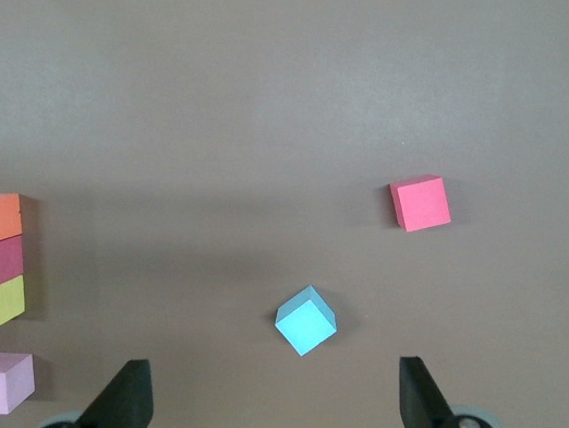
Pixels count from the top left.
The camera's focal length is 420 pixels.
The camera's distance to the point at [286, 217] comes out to 611 mm.
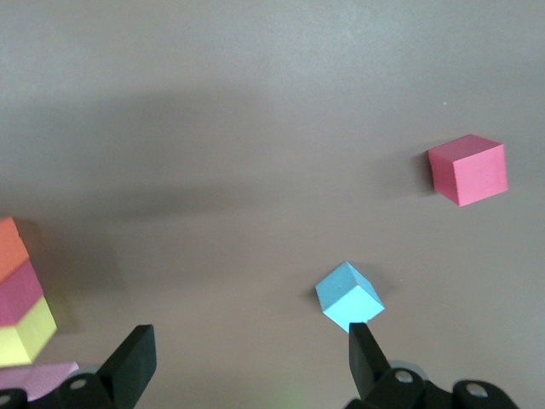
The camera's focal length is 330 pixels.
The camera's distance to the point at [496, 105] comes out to 407 mm.
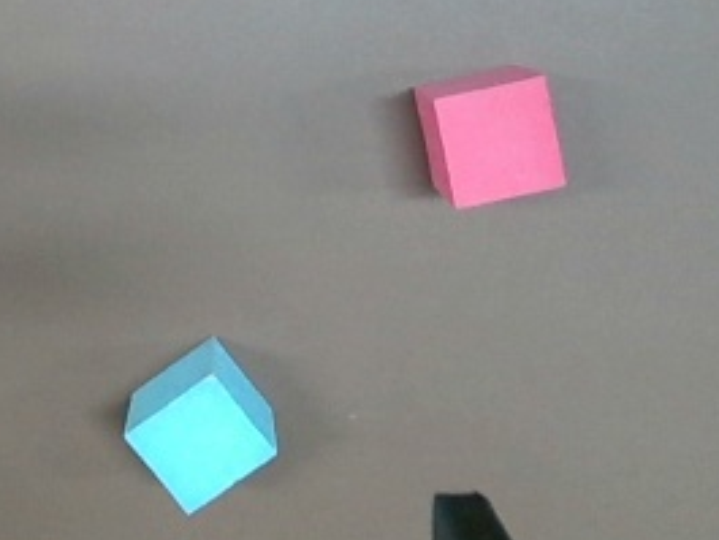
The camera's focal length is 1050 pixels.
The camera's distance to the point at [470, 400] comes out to 659 mm.
